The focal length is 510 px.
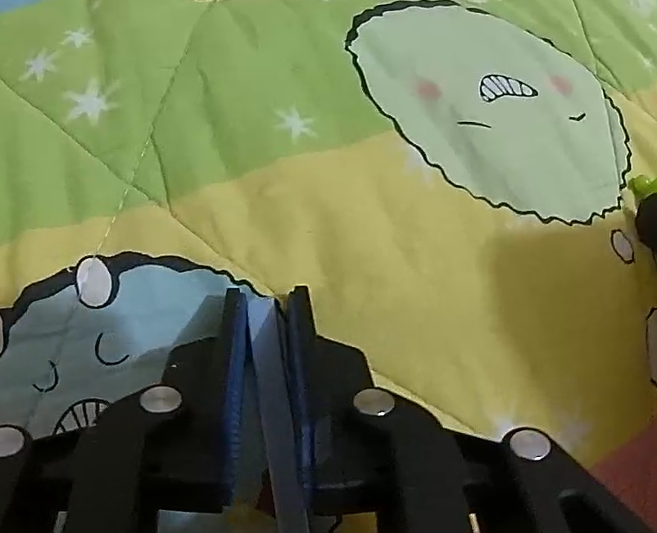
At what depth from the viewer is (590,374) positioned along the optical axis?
0.423ft

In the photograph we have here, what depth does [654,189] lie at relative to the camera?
15.7cm

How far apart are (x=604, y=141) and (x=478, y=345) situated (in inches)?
4.10

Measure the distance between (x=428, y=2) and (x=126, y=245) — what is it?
0.528 feet

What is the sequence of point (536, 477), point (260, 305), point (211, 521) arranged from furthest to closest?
1. point (260, 305)
2. point (211, 521)
3. point (536, 477)

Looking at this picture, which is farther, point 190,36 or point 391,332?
point 190,36

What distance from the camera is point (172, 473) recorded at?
0.231 ft

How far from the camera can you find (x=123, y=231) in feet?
0.425

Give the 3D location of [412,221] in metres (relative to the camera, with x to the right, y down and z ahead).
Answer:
(0.024, -0.012, 0.141)

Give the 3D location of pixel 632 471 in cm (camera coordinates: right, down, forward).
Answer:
(8.6, 6.1, 11.6)

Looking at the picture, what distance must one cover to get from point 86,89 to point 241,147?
6.1cm

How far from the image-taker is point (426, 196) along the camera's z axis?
14.6 centimetres

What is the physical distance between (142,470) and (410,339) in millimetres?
76

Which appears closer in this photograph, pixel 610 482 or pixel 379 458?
pixel 379 458

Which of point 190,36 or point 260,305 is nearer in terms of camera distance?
point 260,305

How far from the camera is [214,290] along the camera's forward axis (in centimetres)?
12.5

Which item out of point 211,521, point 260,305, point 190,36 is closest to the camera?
point 211,521

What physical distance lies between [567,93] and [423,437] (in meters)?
0.161

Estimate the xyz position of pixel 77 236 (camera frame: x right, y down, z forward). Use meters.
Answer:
(-0.068, -0.007, 0.127)

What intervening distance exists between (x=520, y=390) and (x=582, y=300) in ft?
0.120

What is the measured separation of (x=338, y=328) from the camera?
0.124m

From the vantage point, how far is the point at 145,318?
12.0cm

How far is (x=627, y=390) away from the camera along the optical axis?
128mm
